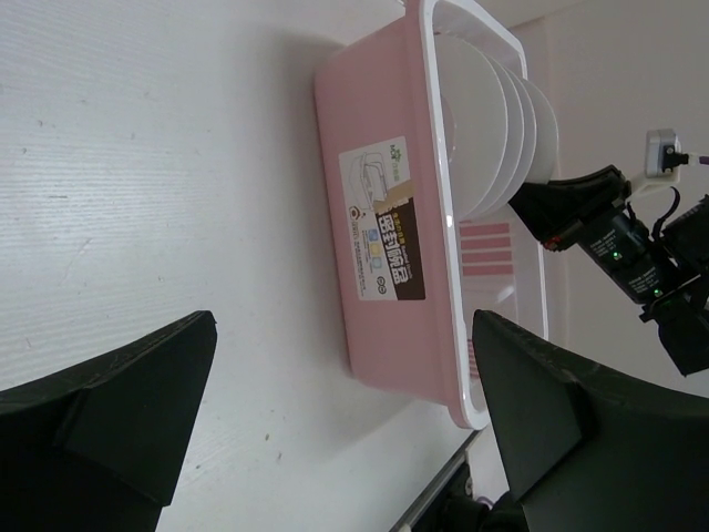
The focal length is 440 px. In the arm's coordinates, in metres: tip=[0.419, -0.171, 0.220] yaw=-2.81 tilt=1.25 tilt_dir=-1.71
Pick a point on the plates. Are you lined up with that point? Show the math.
Plates: at (500, 133)
Spot straight below the gripper: (88, 322)
Offset right in the image: about 0.236 m
Offset up in the image: about 0.158 m
Image right, in the arm's axes = (cos(yaw), sin(yaw)) = (cos(-2.81), sin(-2.81)) = (-0.946, -0.326)
Image up, in the arm's axes = (-sin(yaw), cos(yaw)) = (0.326, -0.946)
Move = offset right * image right + offset up * image up = 0.236 * (-0.946, -0.326) + 0.158 * (0.326, -0.946) = (-0.172, -0.226) m
Goal = tip + move = (0.419, -0.171) + (-0.172, -0.226) = (0.247, -0.397) m
Length of the move = sqrt((-0.172)^2 + (-0.226)^2) = 0.284 m
Lined up (within 0.02 m)? 0.284 >= 0.02, so no
